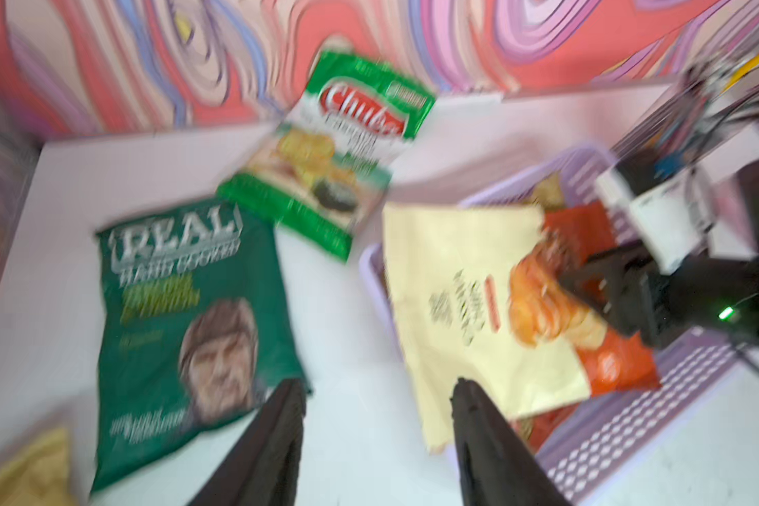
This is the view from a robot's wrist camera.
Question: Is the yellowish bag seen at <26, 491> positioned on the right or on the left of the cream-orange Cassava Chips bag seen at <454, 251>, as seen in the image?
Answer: left

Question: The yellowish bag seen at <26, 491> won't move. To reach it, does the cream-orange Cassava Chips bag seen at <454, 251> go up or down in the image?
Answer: down

